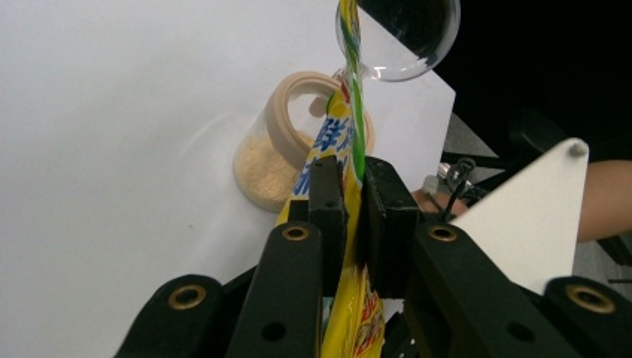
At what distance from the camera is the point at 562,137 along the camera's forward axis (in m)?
0.43

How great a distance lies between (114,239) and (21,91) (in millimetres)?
122

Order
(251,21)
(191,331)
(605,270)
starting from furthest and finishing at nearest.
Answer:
(605,270) > (251,21) > (191,331)

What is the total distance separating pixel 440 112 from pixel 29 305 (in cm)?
47.1

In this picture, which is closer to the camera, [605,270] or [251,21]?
[251,21]

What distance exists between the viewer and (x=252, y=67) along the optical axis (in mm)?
330

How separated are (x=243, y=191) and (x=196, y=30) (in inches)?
6.71

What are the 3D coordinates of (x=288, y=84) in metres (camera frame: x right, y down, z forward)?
(-0.019, -0.064, 0.217)

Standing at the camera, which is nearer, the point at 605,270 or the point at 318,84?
the point at 318,84

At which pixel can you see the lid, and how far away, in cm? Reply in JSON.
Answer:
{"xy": [406, 39], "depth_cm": 22.4}

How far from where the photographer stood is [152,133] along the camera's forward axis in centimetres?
25.6

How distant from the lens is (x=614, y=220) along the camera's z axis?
335 mm

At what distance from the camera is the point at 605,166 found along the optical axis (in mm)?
350

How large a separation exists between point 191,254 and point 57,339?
86mm

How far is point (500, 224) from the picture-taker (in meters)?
0.12

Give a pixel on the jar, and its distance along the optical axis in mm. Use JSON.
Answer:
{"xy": [279, 158], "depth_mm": 218}

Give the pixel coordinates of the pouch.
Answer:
(351, 224)

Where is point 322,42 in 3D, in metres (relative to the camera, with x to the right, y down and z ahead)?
(0.008, -0.169, 0.398)

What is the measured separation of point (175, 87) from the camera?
0.28 m

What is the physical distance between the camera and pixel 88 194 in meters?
0.22
